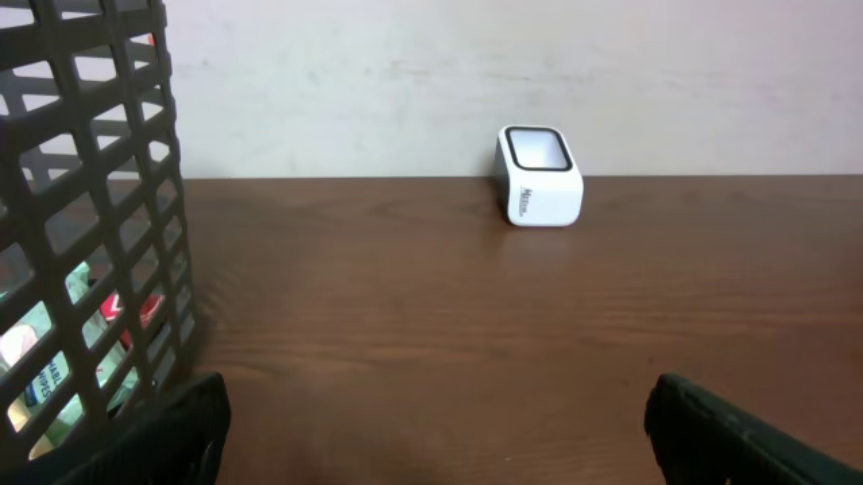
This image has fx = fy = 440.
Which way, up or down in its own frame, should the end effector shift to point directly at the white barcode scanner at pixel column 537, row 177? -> down
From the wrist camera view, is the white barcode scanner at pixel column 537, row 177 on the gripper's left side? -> no
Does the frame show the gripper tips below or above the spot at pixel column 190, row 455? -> above
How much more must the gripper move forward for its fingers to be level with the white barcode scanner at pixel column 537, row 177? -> approximately 411 mm
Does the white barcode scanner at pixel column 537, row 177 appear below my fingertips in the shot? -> no
